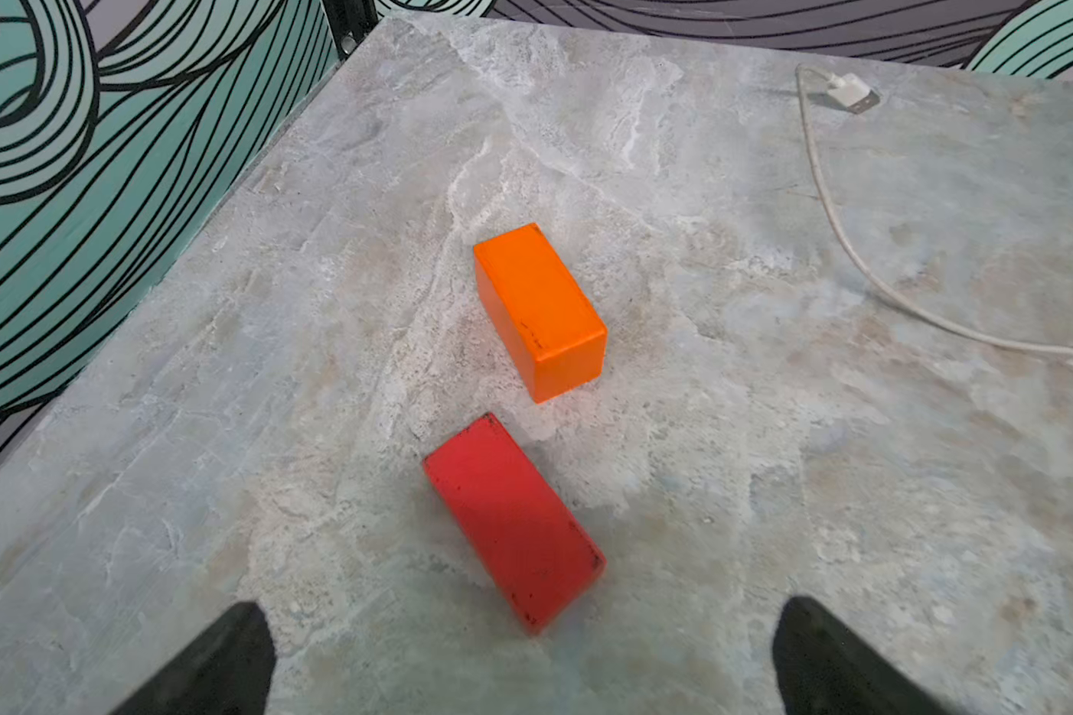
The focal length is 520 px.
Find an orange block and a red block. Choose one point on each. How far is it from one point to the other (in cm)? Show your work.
Orange block: pixel (536, 306), depth ≈ 18.9 cm
Red block: pixel (541, 557), depth ≈ 15.5 cm
Gap in the image plane ≈ 7.2 cm
Depth gap = 18.9 - 15.5 = 3.4 cm
Total distance = sqrt(gap in the image plane^2 + depth gap^2) = sqrt(7.2^2 + 3.4^2) = 8.0 cm
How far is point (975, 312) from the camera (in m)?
0.218
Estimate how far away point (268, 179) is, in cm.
28.6
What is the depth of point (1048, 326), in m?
0.212
